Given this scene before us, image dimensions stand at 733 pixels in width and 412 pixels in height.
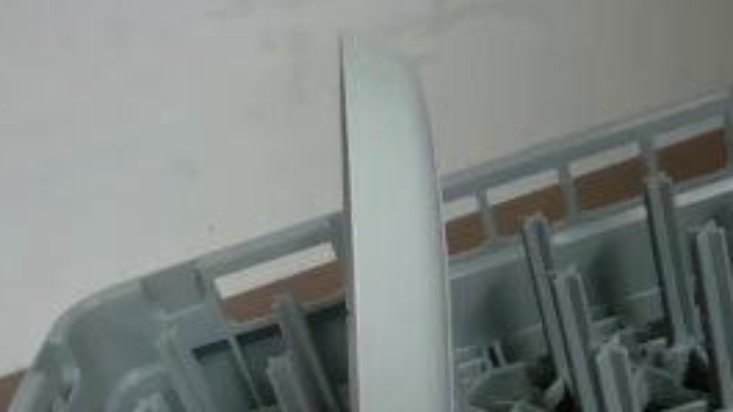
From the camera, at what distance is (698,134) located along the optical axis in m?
0.429

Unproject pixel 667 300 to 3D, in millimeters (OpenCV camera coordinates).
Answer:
(137, 43, 403)

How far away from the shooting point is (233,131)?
1.976 feet

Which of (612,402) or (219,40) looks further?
(219,40)

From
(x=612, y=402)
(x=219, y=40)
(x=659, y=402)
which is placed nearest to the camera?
(x=612, y=402)

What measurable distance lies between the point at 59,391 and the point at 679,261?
285mm

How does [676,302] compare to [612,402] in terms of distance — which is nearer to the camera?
[612,402]

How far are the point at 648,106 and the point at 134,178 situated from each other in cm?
35.3

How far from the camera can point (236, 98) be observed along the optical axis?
0.596 meters

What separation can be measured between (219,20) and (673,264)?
321 millimetres

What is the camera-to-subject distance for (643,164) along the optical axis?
43.1 cm

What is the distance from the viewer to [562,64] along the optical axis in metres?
0.612

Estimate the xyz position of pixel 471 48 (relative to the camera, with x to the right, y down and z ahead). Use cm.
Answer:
(6.9, -10.1, 60.2)

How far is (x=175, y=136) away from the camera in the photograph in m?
0.600

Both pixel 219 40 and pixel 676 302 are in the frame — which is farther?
pixel 219 40

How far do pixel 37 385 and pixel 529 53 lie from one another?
38.6 centimetres

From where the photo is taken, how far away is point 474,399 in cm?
40.2

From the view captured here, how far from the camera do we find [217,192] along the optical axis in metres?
0.614

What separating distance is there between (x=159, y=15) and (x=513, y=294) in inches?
11.61

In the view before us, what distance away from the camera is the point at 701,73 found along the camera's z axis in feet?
2.047

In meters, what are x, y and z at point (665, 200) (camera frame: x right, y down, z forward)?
(0.139, -0.002, 0.418)

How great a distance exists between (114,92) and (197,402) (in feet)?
0.806

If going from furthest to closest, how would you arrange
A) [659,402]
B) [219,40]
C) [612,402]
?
1. [219,40]
2. [659,402]
3. [612,402]
